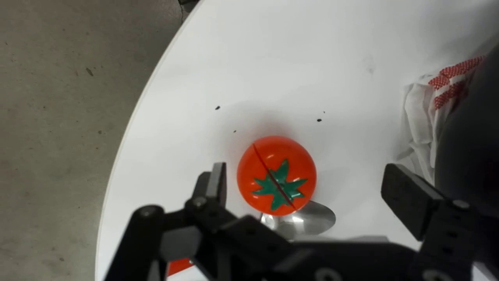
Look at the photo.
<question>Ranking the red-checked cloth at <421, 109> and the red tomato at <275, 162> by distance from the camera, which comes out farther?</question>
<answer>the red-checked cloth</answer>
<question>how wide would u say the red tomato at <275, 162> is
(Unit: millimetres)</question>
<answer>55 mm</answer>
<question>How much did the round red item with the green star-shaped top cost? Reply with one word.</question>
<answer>Unknown</answer>
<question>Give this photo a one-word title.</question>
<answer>Tabletop</answer>
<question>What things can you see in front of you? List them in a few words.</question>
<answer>Tomato-like object, shiny metal utensil, checked cloth, white table</answer>
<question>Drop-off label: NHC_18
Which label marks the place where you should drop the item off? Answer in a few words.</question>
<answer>The label NHC_18</answer>
